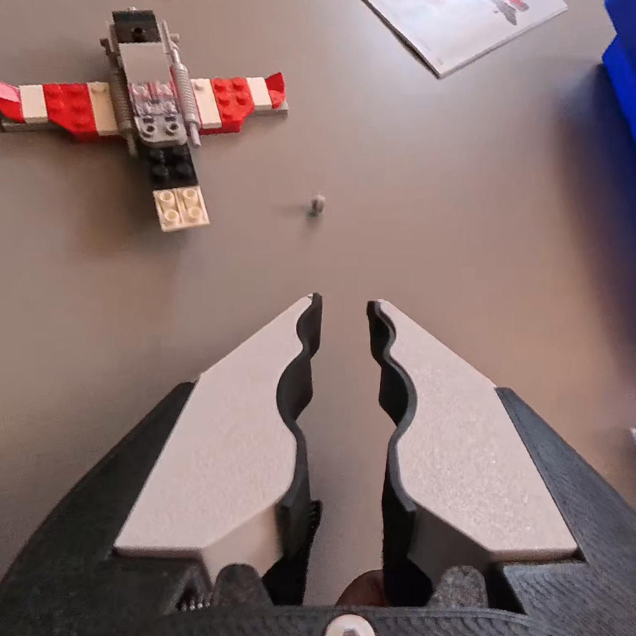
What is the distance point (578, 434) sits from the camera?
0.570 ft

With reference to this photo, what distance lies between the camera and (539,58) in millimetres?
260

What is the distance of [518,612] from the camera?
0.176ft

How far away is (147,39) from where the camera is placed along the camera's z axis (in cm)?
18.5

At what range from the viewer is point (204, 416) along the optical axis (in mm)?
88

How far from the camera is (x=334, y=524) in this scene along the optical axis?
0.486 ft

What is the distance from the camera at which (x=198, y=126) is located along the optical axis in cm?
18.6

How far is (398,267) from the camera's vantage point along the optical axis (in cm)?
19.1

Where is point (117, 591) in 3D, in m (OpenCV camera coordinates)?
(-0.026, 0.037, 0.059)

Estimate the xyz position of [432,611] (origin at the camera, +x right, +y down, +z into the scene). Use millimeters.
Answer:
(14, 36, 50)

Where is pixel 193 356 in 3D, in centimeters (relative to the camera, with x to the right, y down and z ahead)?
(-4.4, 1.6, 16.4)

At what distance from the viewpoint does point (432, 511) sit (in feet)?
0.218
